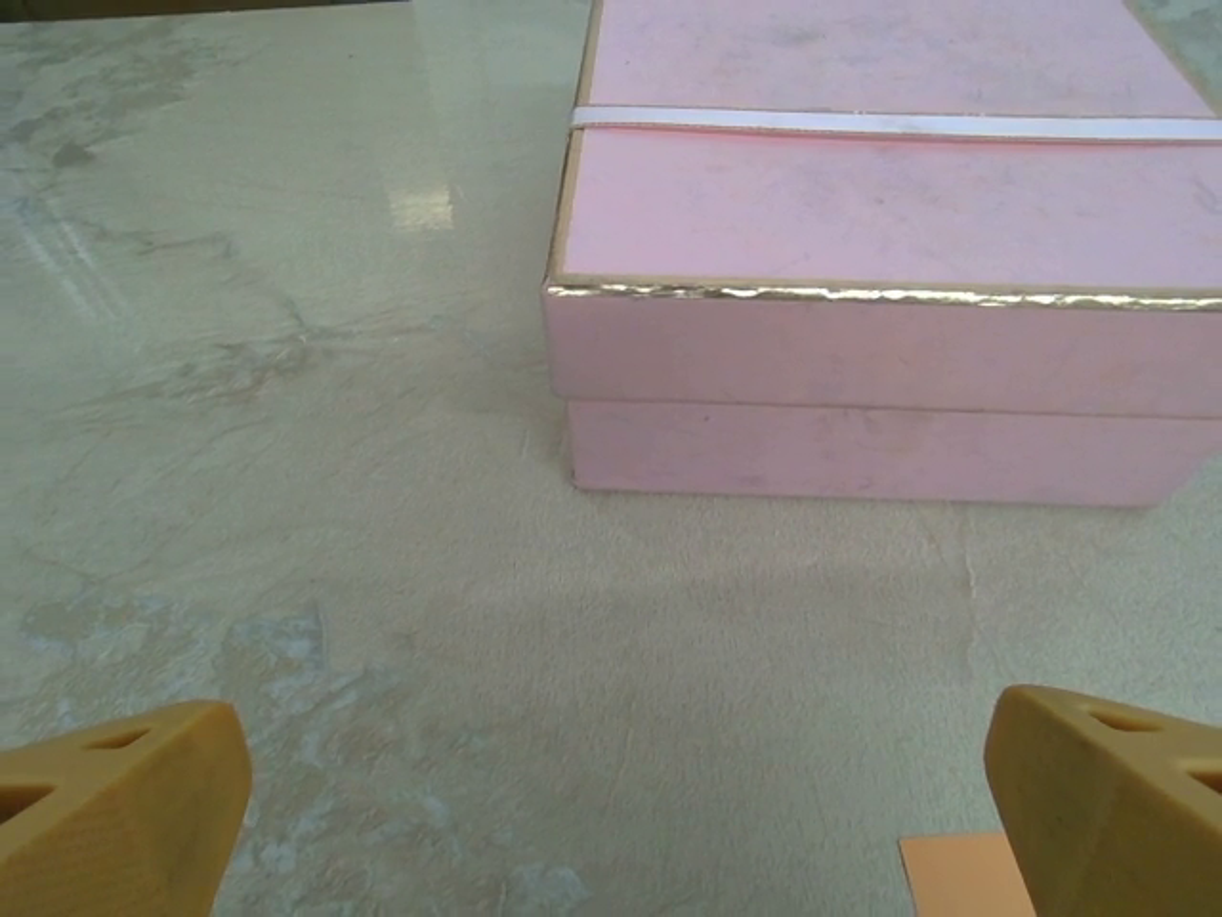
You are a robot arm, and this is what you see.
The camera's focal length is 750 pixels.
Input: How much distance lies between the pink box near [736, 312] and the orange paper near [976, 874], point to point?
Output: 115 mm
